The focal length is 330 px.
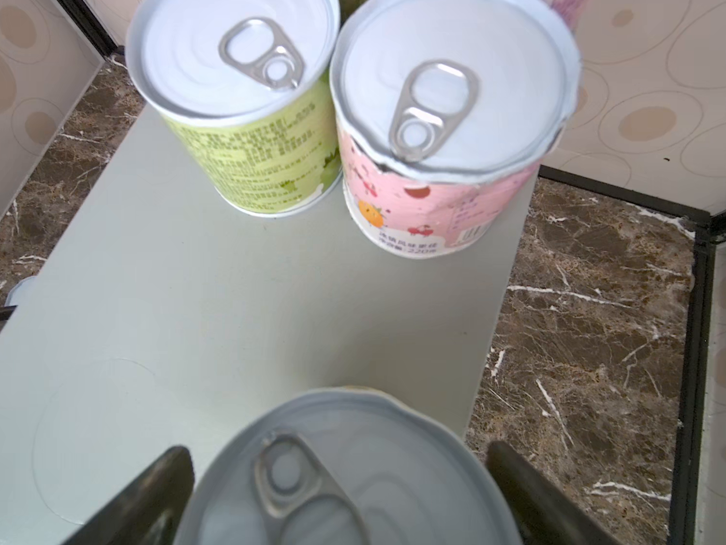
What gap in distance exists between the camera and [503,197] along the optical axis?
11.9 cm

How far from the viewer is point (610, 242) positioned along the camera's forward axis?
0.533 meters

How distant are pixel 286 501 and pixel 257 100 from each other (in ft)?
0.347

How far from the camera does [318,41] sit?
0.356 ft

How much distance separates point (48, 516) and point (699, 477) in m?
0.720

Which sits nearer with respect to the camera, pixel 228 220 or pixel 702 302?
pixel 228 220

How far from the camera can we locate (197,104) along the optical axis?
104mm

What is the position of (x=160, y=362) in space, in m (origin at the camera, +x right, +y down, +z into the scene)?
(-0.090, 0.037, 0.137)

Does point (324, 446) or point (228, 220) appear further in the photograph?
point (228, 220)

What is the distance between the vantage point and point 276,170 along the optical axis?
0.415ft

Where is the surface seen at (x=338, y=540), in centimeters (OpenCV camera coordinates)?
(-0.5, 4.9, 6.3)

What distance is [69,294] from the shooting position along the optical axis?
0.145 metres

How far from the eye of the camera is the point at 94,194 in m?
0.160

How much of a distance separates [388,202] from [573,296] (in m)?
0.502

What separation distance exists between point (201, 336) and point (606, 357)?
54.5 centimetres

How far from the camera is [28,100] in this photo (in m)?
0.579

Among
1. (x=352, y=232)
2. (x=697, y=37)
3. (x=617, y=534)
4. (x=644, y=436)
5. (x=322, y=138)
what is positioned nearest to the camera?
(x=322, y=138)

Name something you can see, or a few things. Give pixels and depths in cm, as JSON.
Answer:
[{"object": "pink can", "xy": [452, 89], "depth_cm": 10.3}, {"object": "green can", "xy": [235, 54], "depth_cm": 10.9}]
